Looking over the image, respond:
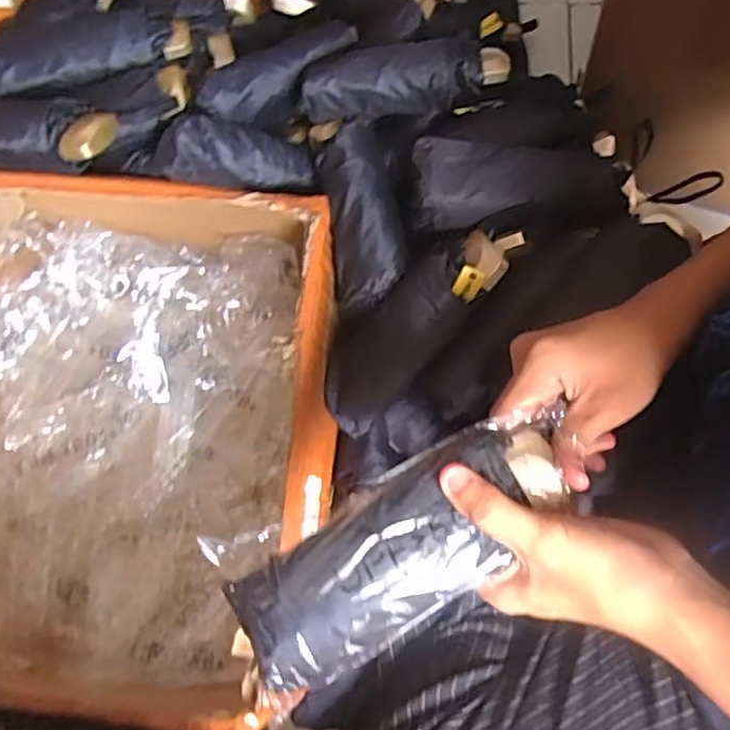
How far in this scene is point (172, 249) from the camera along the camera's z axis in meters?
0.638

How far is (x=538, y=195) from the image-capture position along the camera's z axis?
1.533 ft

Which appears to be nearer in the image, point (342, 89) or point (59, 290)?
point (342, 89)

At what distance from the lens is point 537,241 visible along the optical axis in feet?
1.541

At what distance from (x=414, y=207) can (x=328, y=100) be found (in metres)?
0.115

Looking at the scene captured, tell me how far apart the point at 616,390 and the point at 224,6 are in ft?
1.857

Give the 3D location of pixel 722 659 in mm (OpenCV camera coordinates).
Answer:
(154, 126, 272)

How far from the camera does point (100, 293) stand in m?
0.637

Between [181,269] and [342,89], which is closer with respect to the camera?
[342,89]

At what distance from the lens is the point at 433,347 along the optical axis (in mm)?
475

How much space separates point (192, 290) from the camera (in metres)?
0.618

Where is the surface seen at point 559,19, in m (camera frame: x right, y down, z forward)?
(0.257, -0.454, 0.813)

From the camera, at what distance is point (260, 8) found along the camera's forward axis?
0.747 m

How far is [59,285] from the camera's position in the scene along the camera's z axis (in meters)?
0.635

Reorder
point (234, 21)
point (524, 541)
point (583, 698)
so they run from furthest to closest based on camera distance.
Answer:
point (234, 21)
point (583, 698)
point (524, 541)

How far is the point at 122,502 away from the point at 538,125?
19.08 inches

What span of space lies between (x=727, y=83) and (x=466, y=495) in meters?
0.427

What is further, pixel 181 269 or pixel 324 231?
pixel 181 269

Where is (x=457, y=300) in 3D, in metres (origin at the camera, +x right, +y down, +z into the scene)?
(0.066, -0.047, 0.451)

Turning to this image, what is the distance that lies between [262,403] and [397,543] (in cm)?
33.9

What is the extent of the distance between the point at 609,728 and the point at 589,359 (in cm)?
27.1

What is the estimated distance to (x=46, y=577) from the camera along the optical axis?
22.96 inches

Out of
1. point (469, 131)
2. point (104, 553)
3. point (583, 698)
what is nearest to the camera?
point (583, 698)
